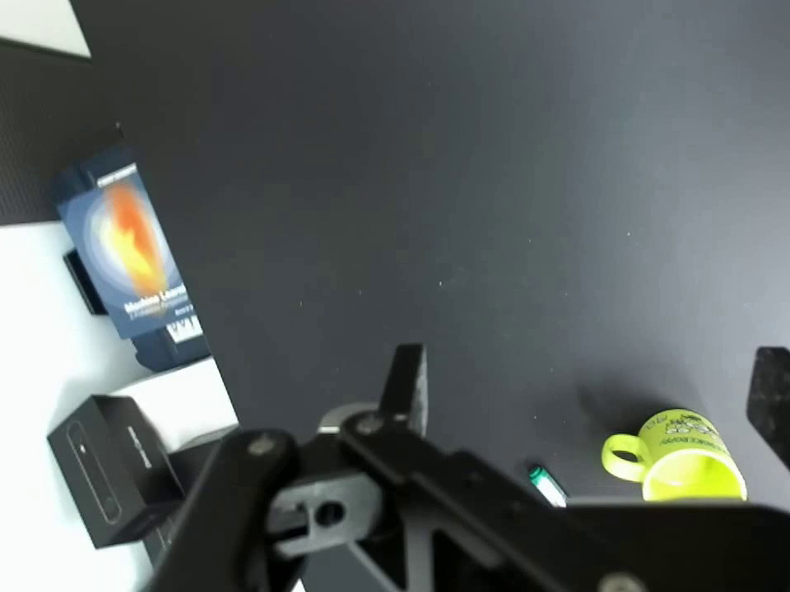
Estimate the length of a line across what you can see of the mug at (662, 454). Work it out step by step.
Actual size ≈ 11.0 cm
Edges: (601, 454), (729, 454)
Size in pixels = 729 - 601 = 128 px
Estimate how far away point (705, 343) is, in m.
0.590
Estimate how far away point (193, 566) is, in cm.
8.1
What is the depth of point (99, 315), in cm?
98.7
